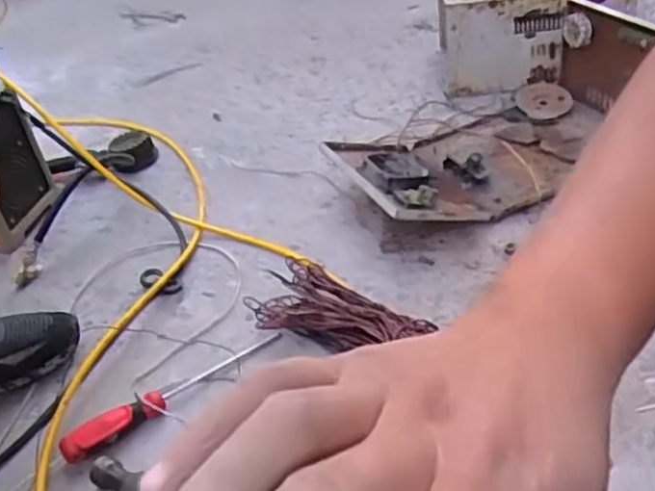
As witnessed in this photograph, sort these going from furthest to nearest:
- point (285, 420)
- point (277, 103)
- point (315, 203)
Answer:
point (277, 103), point (315, 203), point (285, 420)

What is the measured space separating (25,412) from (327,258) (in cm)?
38.5

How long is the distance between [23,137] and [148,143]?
0.19 meters

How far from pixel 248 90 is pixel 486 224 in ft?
2.08

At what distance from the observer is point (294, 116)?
1230 mm

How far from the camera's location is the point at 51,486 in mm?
667

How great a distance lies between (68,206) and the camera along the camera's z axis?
106.0 centimetres

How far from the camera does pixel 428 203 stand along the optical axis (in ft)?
2.85

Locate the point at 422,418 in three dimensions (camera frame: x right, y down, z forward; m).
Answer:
(0.025, 0.045, 0.183)

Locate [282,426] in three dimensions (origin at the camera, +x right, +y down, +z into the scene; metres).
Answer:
(-0.010, 0.042, 0.163)

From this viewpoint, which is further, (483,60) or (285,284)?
(483,60)

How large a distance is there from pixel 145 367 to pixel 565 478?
65.6cm

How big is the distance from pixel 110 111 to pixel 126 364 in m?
0.68

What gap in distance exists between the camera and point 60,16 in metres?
1.69

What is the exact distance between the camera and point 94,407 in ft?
2.41

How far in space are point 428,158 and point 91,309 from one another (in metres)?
0.52

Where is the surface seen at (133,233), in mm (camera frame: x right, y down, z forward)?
(-270, -17, 974)

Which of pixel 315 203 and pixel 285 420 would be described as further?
pixel 315 203

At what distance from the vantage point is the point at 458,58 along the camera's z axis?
3.722 ft

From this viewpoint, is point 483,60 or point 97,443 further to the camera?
point 483,60

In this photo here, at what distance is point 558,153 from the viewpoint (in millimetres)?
982

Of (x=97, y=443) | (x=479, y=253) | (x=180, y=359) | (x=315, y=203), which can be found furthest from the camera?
(x=315, y=203)

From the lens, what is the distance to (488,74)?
1.17 m
